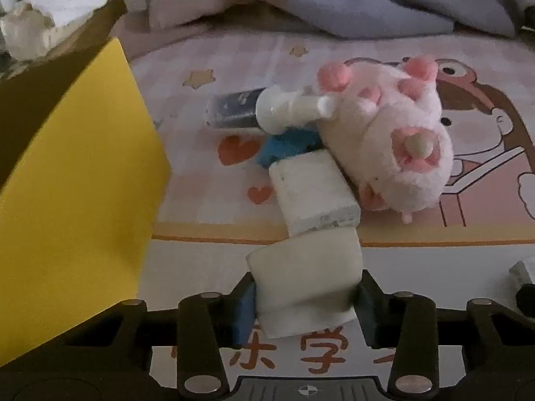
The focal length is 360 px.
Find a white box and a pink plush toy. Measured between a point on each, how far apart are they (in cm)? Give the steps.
White box: pixel (314, 192), depth ≈ 21.3 cm
Pink plush toy: pixel (388, 139), depth ≈ 18.9 cm
Offset across the image ≈ 4.9 cm
Depth offset = 21.3 - 18.9 = 2.4 cm
Straight-line distance = √(offset across the image² + depth offset²) = √(4.9² + 2.4²) = 5.5 cm
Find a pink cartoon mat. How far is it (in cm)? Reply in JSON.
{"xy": [526, 129], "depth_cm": 27.7}
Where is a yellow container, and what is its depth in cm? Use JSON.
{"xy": [44, 168], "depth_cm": 12.5}
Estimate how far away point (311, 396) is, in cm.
5.7
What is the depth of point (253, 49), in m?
0.38
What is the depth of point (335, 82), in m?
0.21
